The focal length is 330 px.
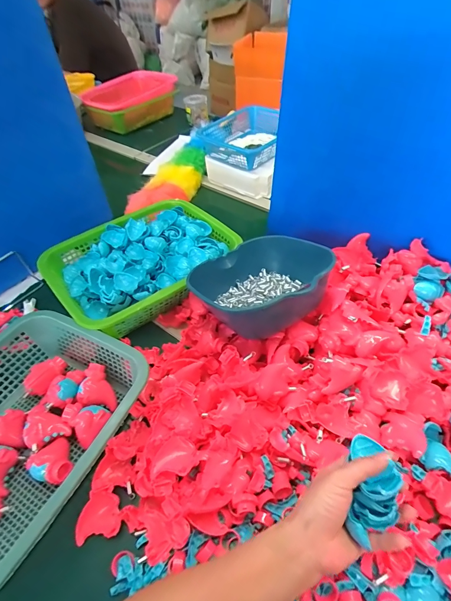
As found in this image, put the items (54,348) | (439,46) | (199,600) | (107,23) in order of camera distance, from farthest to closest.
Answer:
1. (107,23)
2. (54,348)
3. (439,46)
4. (199,600)

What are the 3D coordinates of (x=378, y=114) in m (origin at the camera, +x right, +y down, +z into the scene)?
(0.246, -0.299, 0.530)

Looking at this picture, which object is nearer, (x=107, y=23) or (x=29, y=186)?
(x=29, y=186)

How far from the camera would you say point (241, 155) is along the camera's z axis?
35.82 inches

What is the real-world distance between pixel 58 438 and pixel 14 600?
0.176 meters

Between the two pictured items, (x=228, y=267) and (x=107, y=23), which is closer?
(x=228, y=267)

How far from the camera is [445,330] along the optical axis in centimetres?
49.7

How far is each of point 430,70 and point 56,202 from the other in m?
0.765

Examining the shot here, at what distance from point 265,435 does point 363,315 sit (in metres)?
0.226

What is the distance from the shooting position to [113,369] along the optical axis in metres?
0.536

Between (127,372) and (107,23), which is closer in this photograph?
(127,372)

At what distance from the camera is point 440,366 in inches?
19.46

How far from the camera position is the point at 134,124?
121.3 centimetres

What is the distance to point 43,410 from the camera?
491 mm

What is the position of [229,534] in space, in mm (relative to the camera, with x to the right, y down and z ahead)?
(5, 289, 406)

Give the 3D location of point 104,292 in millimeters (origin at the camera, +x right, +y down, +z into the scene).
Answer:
(-208, -14, 566)

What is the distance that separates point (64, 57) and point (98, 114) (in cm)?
74.6

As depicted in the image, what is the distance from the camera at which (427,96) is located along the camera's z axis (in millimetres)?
490

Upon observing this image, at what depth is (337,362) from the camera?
1.529 ft

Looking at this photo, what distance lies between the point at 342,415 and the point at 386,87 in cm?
49.6

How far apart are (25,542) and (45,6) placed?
92.48 inches

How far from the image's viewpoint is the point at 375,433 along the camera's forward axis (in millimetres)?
441

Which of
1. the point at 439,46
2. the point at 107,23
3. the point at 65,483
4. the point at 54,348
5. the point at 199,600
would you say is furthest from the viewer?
the point at 107,23
